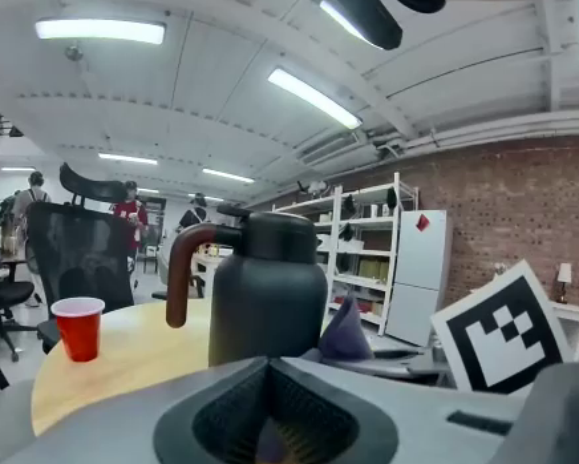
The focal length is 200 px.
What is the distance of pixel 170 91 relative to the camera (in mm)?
2226

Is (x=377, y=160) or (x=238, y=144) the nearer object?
(x=377, y=160)

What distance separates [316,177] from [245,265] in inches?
186.11

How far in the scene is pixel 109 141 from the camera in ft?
10.452

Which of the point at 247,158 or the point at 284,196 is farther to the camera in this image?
the point at 284,196

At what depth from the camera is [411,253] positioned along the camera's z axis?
2.176 metres

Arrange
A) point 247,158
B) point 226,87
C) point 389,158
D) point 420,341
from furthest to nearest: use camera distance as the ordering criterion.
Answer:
point 247,158 → point 389,158 → point 226,87 → point 420,341

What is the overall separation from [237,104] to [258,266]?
319.3cm

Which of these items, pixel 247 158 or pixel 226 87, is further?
pixel 247 158

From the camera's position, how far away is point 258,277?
178 millimetres

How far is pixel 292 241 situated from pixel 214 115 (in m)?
3.484

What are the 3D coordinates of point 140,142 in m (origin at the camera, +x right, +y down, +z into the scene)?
(-3.068, -2.000, 3.473)

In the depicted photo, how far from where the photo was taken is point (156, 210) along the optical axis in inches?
184.80

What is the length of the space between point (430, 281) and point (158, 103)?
427.6 cm

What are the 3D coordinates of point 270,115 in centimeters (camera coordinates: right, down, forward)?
(-26.1, -180.4, 292.0)

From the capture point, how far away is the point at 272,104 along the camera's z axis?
265.9 cm

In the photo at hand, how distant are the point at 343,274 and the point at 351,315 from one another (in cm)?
295.9

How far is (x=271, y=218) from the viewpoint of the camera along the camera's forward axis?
198mm

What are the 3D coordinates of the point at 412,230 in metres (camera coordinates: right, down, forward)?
(1.434, -0.045, 2.206)

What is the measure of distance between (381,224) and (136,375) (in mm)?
2905

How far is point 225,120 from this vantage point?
303.0 centimetres

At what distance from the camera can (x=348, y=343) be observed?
0.572 feet

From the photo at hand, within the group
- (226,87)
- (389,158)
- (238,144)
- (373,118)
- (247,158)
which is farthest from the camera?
(247,158)
